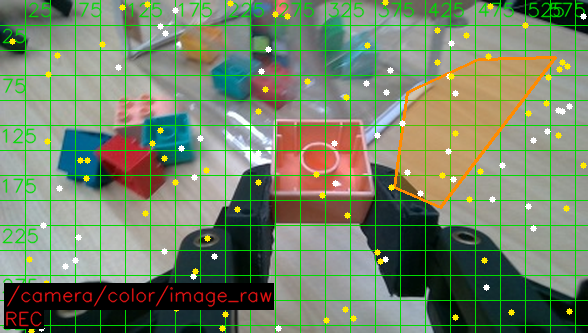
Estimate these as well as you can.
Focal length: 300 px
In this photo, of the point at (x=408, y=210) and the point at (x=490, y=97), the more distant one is the point at (x=490, y=97).
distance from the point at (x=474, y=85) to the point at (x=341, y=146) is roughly 25 cm
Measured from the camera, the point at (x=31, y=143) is 23 cm away.
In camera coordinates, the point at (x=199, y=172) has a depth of 22 cm.
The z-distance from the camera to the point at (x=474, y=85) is 30 cm.
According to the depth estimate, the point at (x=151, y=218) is 19 cm from the camera.
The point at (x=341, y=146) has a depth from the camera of 12 cm.
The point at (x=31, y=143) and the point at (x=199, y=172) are 14 cm apart.
